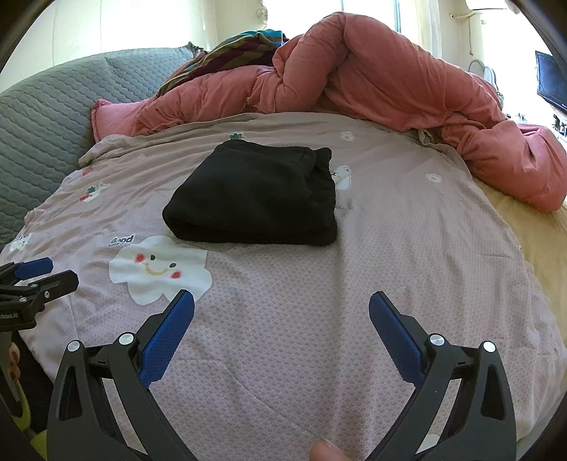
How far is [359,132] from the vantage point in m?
0.496

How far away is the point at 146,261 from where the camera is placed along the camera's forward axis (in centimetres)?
21.7

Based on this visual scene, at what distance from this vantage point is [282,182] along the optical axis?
238 millimetres

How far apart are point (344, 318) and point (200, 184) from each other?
0.675 feet

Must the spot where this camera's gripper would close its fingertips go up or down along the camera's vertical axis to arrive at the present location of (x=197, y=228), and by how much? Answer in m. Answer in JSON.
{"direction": "up", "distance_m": 0.042}

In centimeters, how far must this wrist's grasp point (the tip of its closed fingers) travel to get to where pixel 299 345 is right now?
5.0

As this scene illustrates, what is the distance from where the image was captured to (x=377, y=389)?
0.357ft

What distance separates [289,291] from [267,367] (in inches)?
2.75

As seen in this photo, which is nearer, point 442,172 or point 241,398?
point 241,398

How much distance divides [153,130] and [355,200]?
692 millimetres

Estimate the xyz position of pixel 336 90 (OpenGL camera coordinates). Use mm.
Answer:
(167, 437, -551)

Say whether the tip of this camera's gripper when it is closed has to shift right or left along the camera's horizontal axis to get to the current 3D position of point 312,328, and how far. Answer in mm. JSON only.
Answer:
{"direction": "right", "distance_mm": 22}

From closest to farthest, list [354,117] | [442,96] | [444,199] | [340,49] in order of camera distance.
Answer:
[444,199], [442,96], [340,49], [354,117]

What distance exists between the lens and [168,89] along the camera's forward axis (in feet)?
1.942

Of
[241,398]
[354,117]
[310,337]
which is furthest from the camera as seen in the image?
[354,117]

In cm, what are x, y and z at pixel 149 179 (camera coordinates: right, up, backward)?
(-29.7, 12.0, -41.1)

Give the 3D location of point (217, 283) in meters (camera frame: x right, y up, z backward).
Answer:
(-0.060, -0.046, -0.191)

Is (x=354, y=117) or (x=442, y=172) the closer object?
(x=442, y=172)

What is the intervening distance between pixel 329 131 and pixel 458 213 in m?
0.378

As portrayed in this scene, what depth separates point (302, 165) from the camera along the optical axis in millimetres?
285

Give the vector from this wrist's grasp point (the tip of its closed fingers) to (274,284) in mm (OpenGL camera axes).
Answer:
(-8, -9, -61)

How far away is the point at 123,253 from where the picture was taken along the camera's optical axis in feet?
0.738

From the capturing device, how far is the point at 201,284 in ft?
0.622

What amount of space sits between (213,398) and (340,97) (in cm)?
71.8

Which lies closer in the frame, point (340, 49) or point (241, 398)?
point (241, 398)

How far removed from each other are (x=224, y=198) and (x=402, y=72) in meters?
0.490

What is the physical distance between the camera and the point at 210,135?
0.546 m
